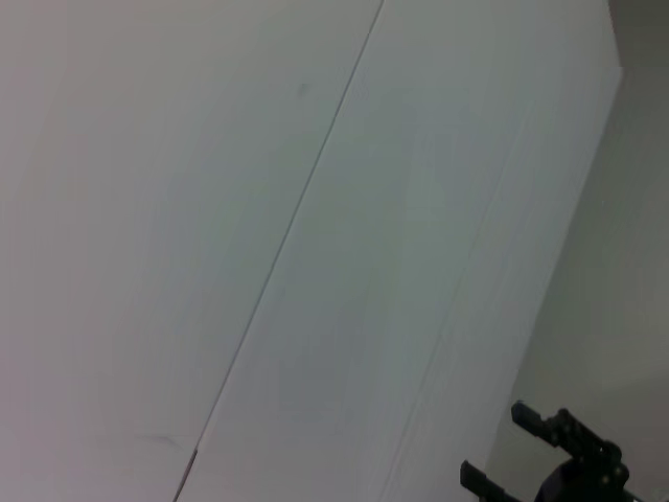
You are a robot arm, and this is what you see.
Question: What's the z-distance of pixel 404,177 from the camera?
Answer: 0.648 m from the camera.

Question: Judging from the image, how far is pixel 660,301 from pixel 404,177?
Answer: Roughly 0.669 m in a straight line.

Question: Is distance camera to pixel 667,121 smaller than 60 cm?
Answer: No.

